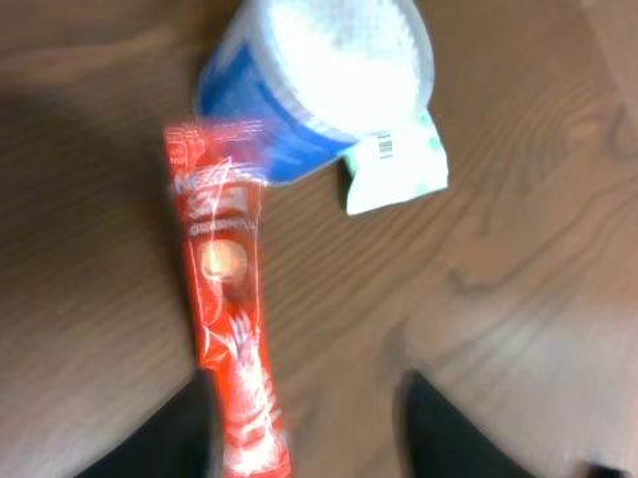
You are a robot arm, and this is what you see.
**How deep is the red stick packet at <214, 158> relative to the fingertips, in the gripper's pointing direction?
A. 13.1 centimetres
B. 8.1 centimetres
C. 21.3 centimetres**
B

**Which way is the green packet at <396, 161> from the gripper, left or right?
A. right
B. left**
A

**Which side of the fingers is the red stick packet at <214, 158> on, and how far over?
A. left 3.4 centimetres
B. right 3.4 centimetres**
A

